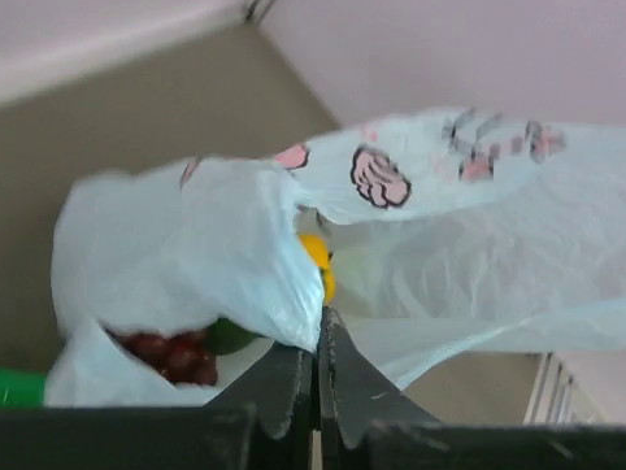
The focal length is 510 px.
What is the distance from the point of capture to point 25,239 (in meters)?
0.432

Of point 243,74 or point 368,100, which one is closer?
point 243,74

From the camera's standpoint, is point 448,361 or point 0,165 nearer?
point 0,165

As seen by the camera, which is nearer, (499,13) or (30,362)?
(30,362)

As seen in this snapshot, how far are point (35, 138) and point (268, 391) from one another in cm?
48.4

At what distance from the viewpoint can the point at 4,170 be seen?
44.8cm

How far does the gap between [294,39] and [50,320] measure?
57.1 cm

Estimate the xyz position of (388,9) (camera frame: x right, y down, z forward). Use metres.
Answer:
(0.104, -0.309, 0.707)

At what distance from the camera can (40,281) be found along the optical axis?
16.69 inches

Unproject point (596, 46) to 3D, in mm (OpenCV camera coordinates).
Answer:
(337, -224, 606)

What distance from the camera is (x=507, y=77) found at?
67.3cm

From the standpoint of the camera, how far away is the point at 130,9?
0.571m

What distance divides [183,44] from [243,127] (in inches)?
5.20

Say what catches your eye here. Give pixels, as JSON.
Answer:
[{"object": "citrus", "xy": [316, 252]}, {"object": "grapes", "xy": [170, 353]}, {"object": "green fruit", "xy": [231, 334]}]

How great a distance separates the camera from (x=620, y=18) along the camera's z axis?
22.97 inches

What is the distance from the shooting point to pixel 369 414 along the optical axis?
75mm

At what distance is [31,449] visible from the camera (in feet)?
0.106

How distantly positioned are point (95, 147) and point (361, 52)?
42.0cm
